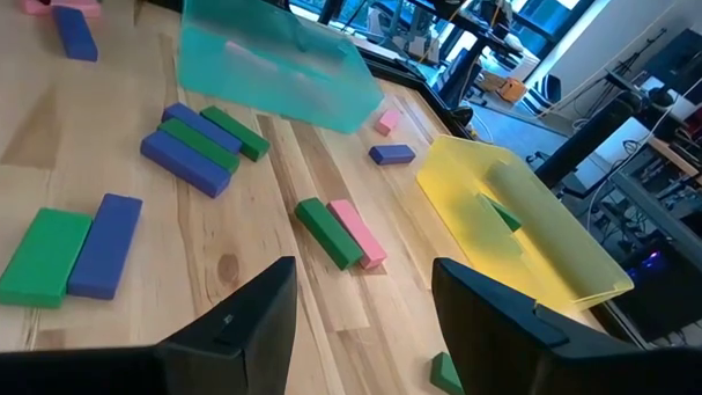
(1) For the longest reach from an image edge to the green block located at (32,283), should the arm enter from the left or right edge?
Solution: right
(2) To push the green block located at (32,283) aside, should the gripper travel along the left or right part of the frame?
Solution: left
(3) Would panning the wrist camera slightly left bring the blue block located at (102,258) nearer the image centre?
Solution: yes
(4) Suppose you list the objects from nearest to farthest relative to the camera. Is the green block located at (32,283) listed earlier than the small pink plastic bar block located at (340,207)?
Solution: yes
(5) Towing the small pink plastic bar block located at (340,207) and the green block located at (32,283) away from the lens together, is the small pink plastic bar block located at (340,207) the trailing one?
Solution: no
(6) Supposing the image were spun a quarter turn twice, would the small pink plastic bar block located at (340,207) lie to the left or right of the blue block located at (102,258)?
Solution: left
